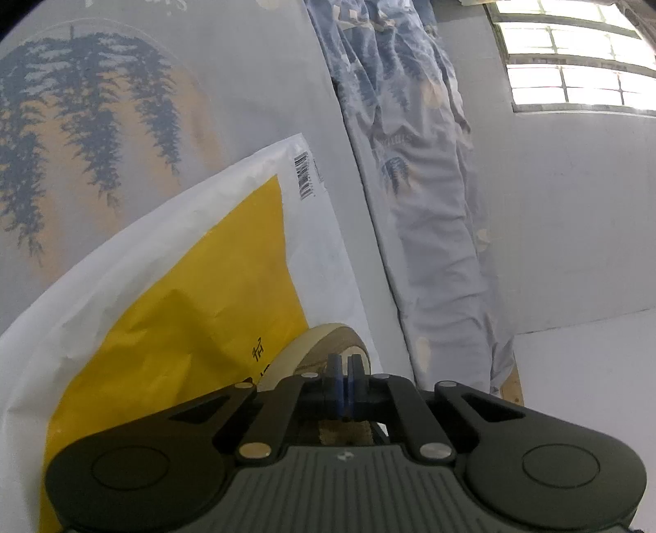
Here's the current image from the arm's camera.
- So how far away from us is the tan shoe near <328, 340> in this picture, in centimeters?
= 20.4
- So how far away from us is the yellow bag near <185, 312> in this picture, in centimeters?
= 10.3
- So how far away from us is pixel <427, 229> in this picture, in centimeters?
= 74.2
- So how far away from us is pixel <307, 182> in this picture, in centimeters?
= 21.5
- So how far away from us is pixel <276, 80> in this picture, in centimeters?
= 22.8
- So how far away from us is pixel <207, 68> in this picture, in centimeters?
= 14.3
